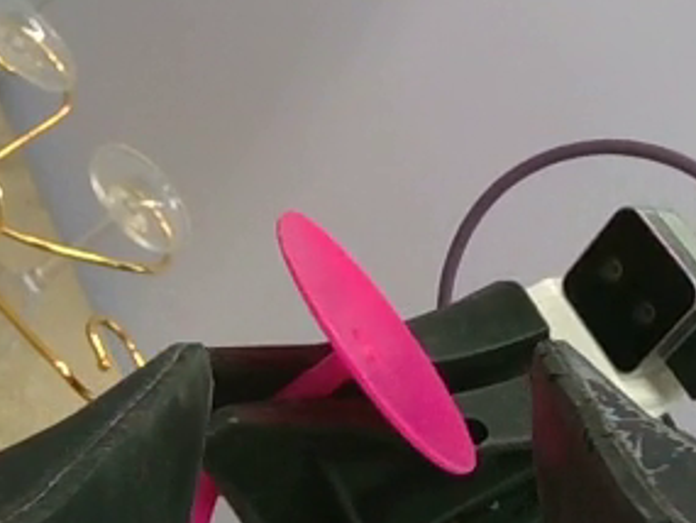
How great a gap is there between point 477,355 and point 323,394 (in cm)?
5.9

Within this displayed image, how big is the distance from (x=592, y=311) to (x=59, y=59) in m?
0.338

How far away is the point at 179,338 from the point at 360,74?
0.342m

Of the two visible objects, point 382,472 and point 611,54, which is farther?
point 611,54

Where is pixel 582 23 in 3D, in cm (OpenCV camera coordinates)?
(23.2, -23.5, 91.2)

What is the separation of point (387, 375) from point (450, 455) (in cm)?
2.3

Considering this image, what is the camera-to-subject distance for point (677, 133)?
2.893ft

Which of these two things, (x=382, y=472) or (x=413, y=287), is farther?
(x=413, y=287)

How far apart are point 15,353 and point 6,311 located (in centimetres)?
4.0

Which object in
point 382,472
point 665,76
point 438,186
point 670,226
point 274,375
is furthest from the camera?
point 438,186

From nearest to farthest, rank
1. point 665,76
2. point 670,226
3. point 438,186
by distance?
point 670,226, point 665,76, point 438,186

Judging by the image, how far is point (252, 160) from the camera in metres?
1.030

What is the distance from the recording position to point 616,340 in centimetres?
29.8

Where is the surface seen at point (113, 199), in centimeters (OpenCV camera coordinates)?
(-11.9, -3.3, 49.6)

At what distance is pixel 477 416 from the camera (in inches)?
10.05

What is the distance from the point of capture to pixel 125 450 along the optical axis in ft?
0.345

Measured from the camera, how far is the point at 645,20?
890 millimetres

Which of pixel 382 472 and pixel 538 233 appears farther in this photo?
pixel 538 233

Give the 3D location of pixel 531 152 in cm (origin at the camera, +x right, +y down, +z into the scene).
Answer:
(18.2, -10.8, 92.9)

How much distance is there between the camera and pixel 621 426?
4.12 inches

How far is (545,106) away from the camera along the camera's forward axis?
925 millimetres

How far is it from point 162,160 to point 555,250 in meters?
0.447

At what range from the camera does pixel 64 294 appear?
3.331ft
